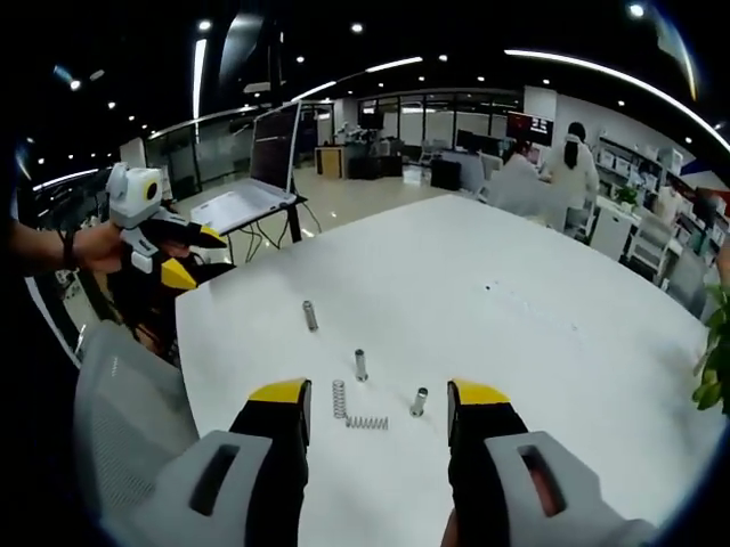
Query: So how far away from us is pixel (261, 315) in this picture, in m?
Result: 0.42 m.
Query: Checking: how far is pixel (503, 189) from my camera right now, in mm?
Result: Estimated at 1060 mm.
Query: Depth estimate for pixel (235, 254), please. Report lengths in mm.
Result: The camera is 2290 mm from pixel (235, 254).
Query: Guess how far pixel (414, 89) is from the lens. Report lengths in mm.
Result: I'd say 4520 mm.
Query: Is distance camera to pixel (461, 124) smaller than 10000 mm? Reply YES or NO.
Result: YES.
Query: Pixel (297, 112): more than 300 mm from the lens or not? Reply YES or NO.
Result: YES.
